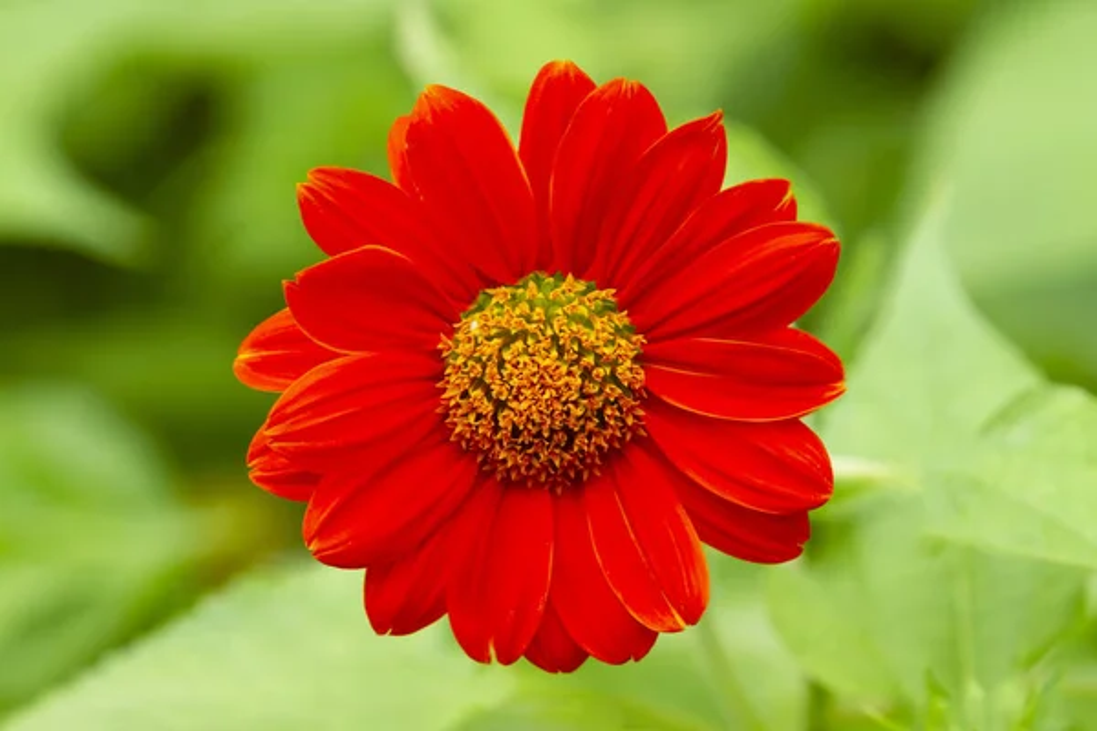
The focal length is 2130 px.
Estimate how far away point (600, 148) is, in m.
0.244
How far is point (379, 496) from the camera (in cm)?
24.6
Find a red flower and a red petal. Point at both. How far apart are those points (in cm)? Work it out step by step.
Red flower: pixel (549, 375), depth ≈ 26.6 cm
Red petal: pixel (547, 134), depth ≈ 24.8 cm
Offset in the image plane ≈ 2.8 cm
Depth offset = 26.6 - 24.8 = 1.8 cm
Total distance = √(offset in the image plane² + depth offset²) = √(2.8² + 1.8²) = 3.3 cm
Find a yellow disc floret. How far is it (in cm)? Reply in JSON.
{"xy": [543, 381], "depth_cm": 26.6}
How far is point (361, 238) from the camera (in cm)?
24.7
